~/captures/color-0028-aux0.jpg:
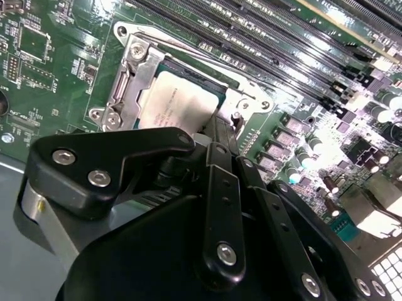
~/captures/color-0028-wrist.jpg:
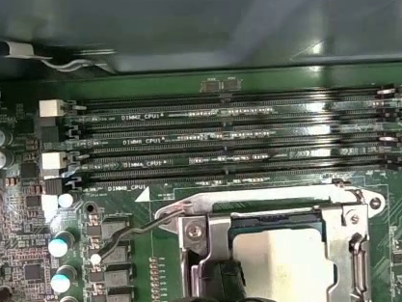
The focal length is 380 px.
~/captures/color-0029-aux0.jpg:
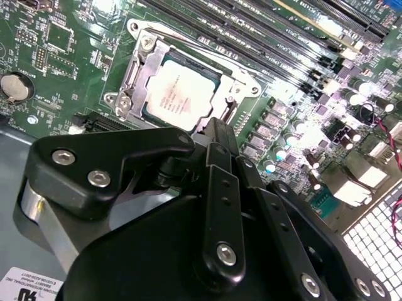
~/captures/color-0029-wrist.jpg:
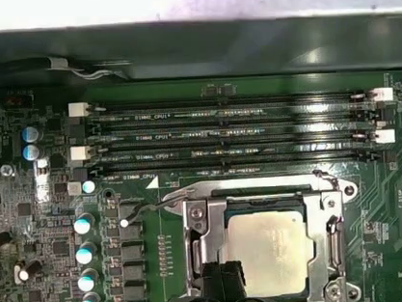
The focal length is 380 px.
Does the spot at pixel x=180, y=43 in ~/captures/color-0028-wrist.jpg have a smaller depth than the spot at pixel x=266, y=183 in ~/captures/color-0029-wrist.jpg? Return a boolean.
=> true
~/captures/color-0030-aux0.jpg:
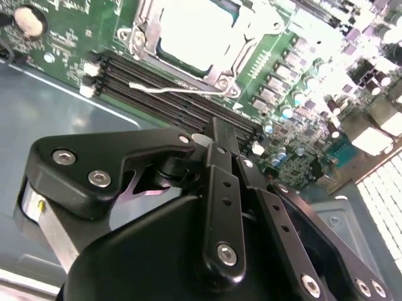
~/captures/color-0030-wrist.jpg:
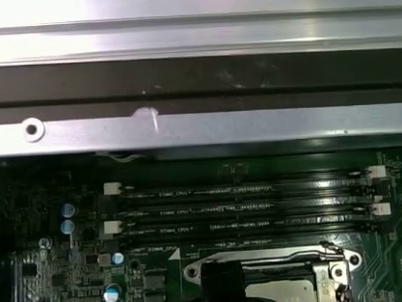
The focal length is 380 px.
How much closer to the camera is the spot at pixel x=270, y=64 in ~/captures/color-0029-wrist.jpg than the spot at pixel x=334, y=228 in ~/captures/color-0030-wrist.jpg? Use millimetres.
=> 54
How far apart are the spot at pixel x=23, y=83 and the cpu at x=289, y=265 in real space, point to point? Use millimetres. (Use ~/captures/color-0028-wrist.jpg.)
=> 139
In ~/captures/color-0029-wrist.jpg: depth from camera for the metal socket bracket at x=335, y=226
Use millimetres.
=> 202
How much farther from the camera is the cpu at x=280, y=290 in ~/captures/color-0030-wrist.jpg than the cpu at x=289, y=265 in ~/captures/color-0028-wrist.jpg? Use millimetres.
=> 50
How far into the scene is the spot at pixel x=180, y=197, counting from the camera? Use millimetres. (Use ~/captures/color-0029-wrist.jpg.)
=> 198
